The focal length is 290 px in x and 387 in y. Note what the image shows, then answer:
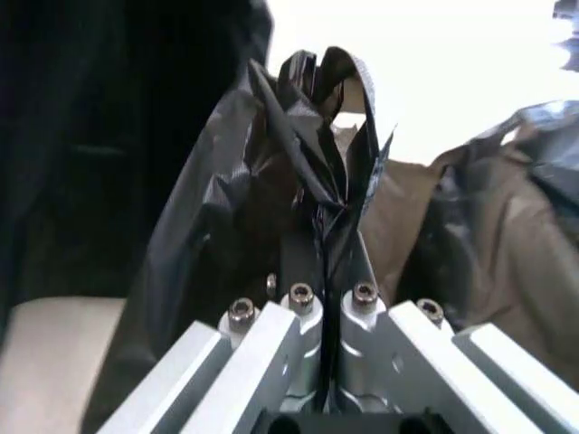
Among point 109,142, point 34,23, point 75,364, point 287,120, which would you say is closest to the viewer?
point 287,120

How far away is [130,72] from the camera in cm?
23.9

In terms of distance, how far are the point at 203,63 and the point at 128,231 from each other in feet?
0.50

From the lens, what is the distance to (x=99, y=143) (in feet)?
0.82

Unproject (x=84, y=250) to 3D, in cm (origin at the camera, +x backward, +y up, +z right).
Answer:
(-29.2, -2.2, -20.4)

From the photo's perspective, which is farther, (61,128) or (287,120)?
(61,128)

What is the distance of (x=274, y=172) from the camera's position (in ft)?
0.43

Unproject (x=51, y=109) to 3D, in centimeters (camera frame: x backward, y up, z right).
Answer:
(-21.5, 6.1, -17.5)

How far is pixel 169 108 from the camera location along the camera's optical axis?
0.917ft

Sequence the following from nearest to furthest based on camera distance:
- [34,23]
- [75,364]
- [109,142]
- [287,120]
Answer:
[287,120] < [34,23] < [109,142] < [75,364]

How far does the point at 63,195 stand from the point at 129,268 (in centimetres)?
10.2

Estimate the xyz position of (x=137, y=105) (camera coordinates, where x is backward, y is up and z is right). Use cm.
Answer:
(-25.7, 7.6, -13.3)

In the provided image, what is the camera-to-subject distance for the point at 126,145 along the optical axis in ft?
0.88

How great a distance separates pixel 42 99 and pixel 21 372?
0.759 feet

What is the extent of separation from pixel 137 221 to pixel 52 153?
0.09 meters

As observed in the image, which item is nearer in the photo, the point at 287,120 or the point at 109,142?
the point at 287,120

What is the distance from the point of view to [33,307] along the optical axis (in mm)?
296

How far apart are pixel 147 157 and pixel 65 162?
0.215 feet

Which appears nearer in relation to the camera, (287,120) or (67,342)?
(287,120)

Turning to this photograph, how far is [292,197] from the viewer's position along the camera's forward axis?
0.13m

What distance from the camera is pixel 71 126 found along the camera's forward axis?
9.08 inches

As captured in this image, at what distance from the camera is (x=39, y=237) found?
25.6 centimetres

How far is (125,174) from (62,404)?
235mm
